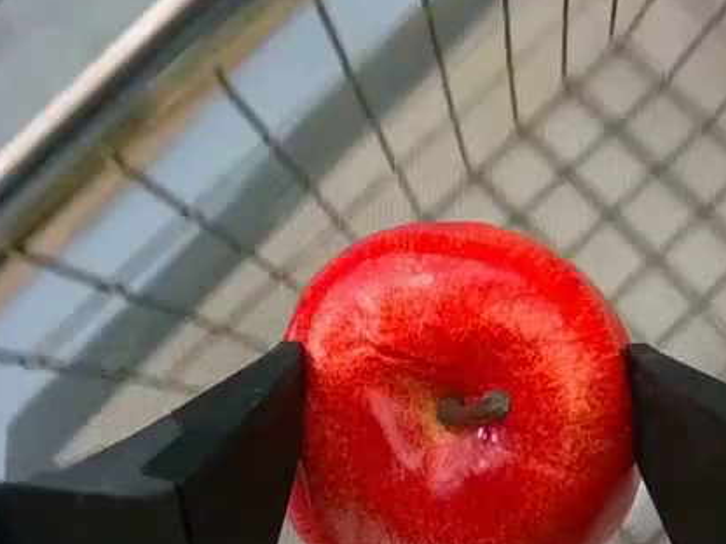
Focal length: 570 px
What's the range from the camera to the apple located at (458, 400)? 9.5 centimeters from the camera.
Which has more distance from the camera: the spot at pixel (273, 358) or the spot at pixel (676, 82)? It's the spot at pixel (676, 82).
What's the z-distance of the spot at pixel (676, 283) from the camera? It's about 21.2 centimeters away.
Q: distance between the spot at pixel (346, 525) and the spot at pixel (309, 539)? 1.0 centimeters
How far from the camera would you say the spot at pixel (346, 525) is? Approximately 9.5 centimeters.
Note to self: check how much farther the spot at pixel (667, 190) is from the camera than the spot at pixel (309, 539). It's 11.7 centimeters farther away.
